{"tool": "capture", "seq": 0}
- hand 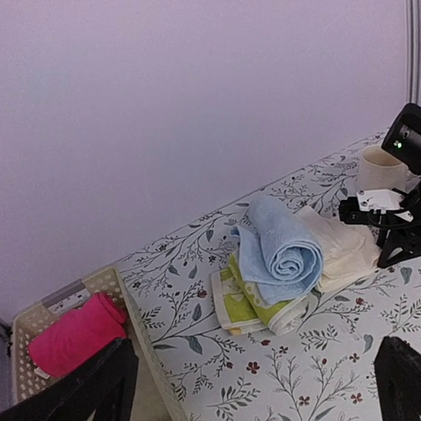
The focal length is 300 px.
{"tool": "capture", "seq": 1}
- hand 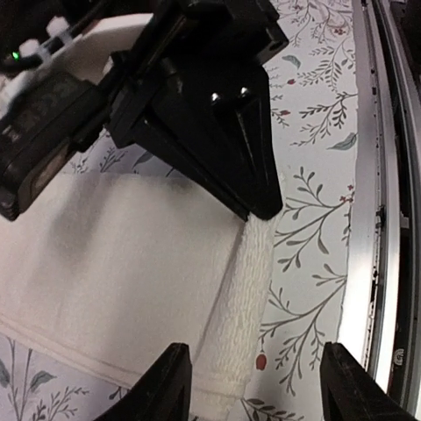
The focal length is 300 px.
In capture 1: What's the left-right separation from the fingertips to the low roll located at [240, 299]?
0.008 m to the left

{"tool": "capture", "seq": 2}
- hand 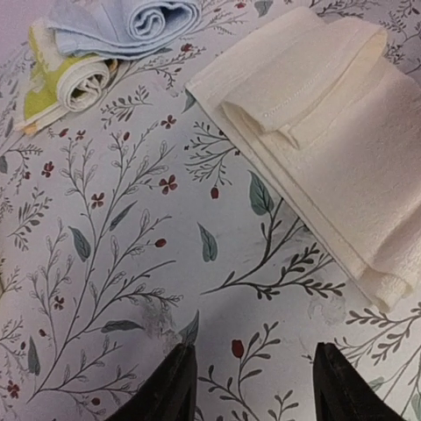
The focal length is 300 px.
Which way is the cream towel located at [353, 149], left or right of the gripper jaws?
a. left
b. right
b. right

